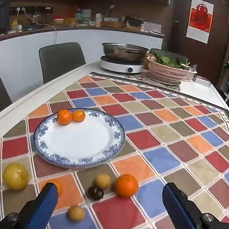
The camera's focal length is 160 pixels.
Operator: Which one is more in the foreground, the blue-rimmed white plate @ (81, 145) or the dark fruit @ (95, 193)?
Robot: the dark fruit
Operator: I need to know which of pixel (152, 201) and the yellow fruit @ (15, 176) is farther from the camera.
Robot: pixel (152, 201)
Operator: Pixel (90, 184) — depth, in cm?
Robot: 26.3cm
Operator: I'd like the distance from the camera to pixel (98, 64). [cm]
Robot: 98.1cm
